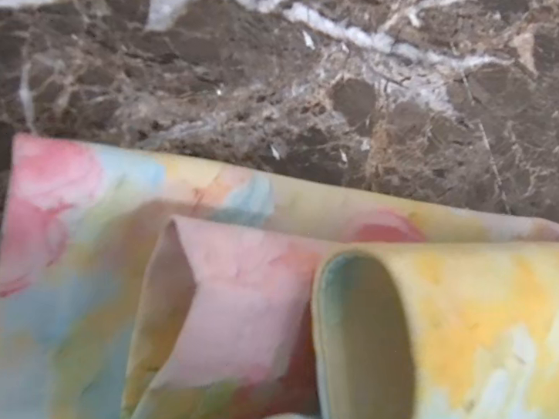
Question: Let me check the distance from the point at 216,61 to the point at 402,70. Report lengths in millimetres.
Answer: Approx. 63 millimetres.

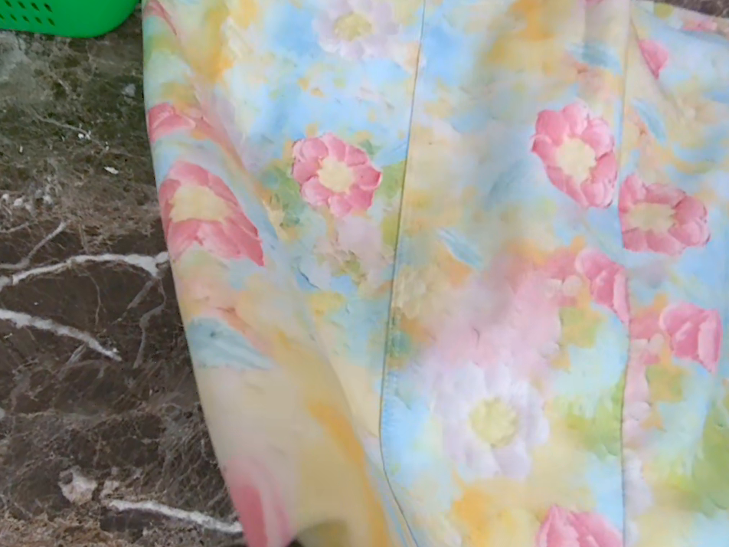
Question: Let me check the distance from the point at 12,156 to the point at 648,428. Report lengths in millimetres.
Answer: Approx. 328 millimetres.

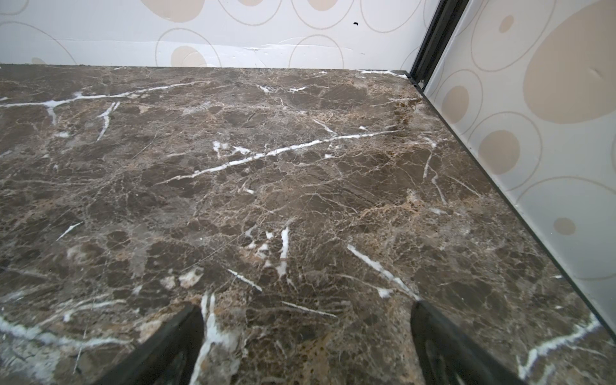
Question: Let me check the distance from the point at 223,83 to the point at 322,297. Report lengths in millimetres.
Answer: Approx. 302 millimetres.

